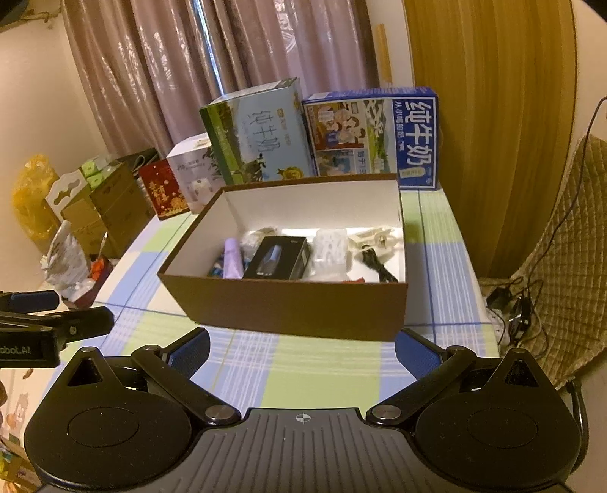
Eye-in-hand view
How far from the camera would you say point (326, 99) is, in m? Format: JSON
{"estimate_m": 0.515}
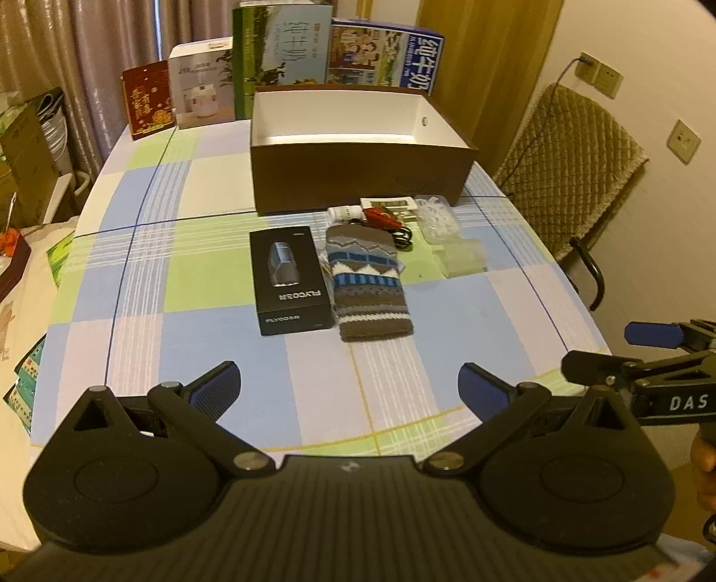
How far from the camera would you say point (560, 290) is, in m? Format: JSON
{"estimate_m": 0.465}
